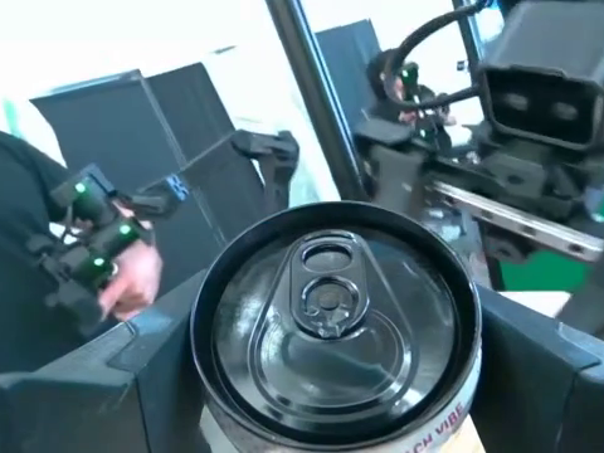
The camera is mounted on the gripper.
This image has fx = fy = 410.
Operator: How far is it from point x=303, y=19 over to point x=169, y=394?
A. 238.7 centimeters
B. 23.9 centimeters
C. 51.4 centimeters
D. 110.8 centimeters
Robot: C.
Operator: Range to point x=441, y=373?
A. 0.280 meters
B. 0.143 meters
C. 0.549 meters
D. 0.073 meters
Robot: D.
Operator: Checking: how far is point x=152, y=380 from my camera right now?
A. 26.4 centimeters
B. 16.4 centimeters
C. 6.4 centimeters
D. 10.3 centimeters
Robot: C.
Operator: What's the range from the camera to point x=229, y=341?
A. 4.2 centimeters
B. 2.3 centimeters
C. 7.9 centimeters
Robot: C.
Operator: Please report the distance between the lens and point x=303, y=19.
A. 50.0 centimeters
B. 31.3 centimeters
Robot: A.
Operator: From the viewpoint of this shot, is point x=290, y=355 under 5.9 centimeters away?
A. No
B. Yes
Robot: A.
